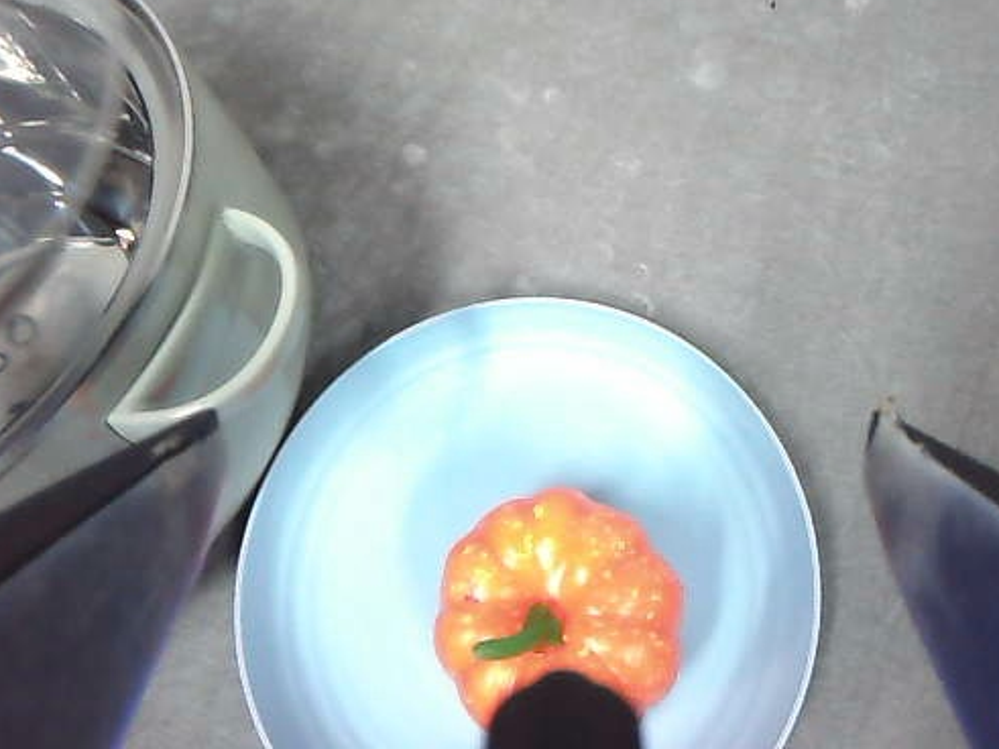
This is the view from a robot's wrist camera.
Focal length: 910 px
Which way should I jog the tool to line it up with the lid near <15, 123>, left or right? Answer: left
Which way should I jog the tool to line it up with the blue plate near <499, 401>, left or right? Answer: left
Forward distance along the approach axis, fingertips to the lid near <15, 123>? Answer: approx. 0.237m
